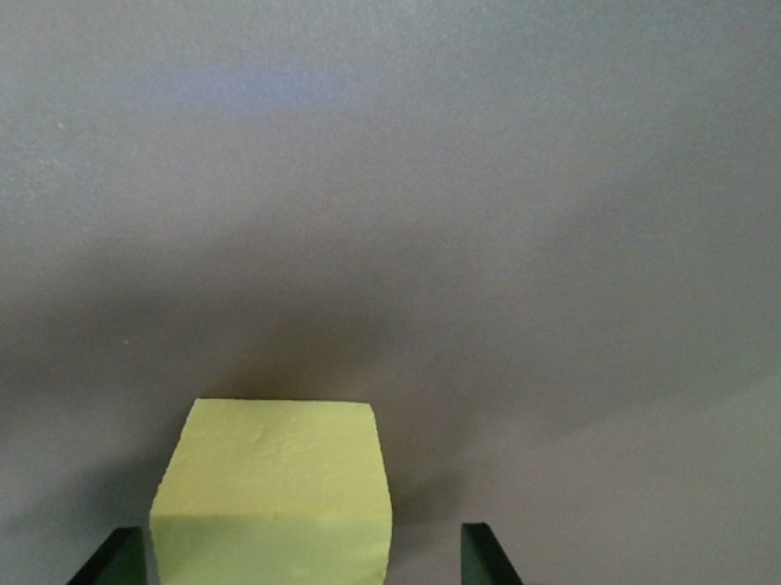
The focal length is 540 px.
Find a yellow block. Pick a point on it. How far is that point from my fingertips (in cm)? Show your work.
Where the fingertips would meet: at (303, 531), depth ≈ 16.4 cm
Yellow block: at (273, 510), depth ≈ 13.1 cm
Ahead = object depth - fingertip depth = 13.1 - 16.4 = -3.3 cm
Right of the fingertips ≈ -0.5 cm
Down from the fingertips ≈ -1.7 cm
Distance = √(ahead² + right² + down²) = √((-3.3)² + (-0.5)² + (-1.7)²) = 3.7 cm
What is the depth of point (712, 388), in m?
0.193
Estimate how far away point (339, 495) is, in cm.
13.7
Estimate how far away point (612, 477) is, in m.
0.208
